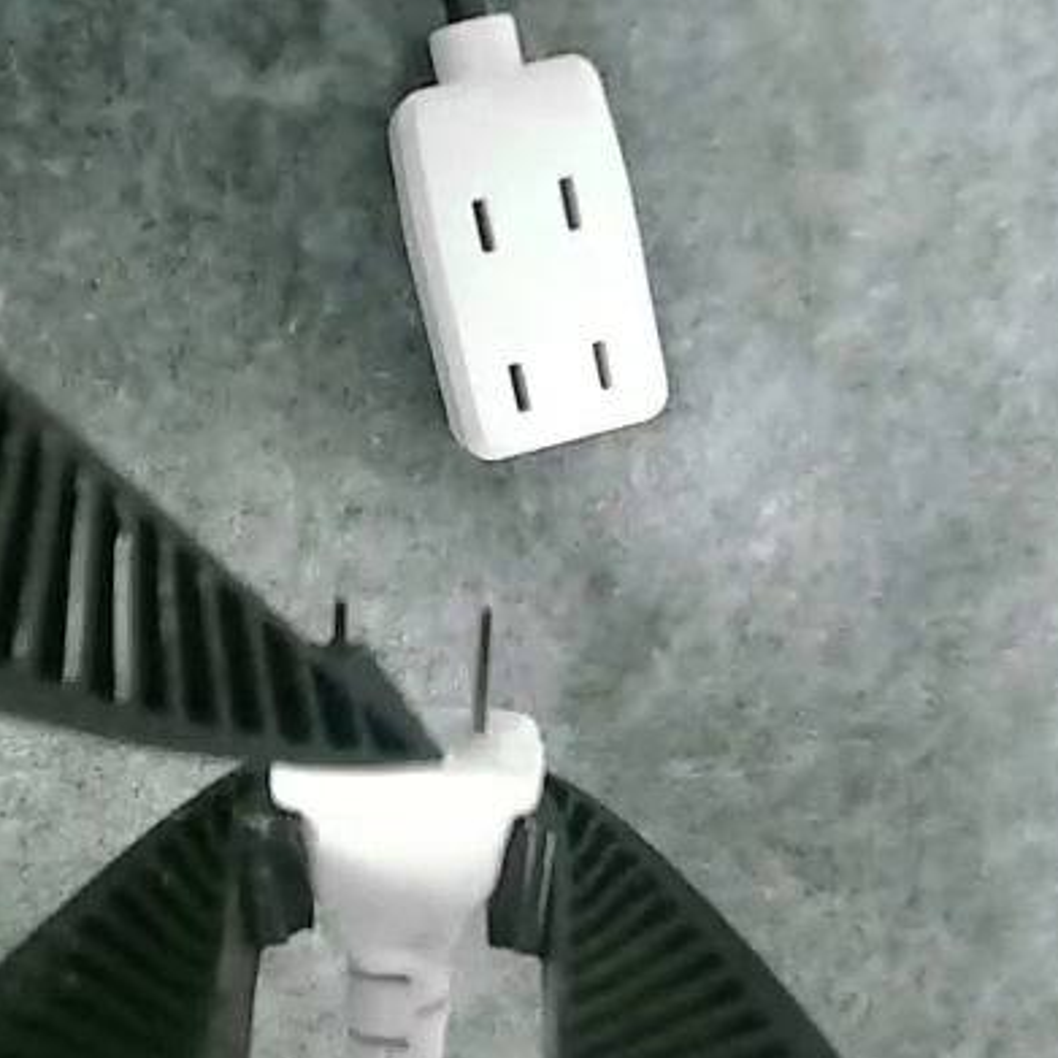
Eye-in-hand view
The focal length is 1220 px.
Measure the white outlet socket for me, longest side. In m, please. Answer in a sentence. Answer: I'd guess 0.056 m.
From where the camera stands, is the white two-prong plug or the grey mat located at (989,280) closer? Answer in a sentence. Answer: It's the white two-prong plug.
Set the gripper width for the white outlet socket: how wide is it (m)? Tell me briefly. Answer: The white outlet socket: about 0.031 m.
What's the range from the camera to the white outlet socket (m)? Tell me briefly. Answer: 0.164 m, roughly.
